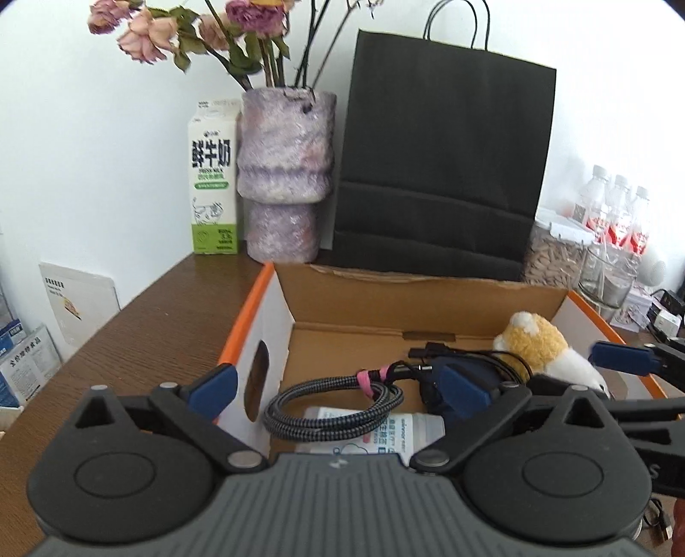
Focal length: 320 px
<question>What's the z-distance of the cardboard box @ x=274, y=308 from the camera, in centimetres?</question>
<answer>26.7 centimetres.</answer>
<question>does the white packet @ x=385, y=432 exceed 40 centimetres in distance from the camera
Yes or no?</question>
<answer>No.</answer>
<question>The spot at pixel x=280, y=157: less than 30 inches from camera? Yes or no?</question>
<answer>Yes.</answer>
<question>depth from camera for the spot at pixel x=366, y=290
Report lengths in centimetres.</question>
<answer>29.8 centimetres.</answer>
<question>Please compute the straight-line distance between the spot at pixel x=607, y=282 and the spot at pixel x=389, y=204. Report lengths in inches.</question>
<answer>13.3 inches.</answer>
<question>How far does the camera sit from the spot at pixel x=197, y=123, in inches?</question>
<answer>14.7 inches.</answer>
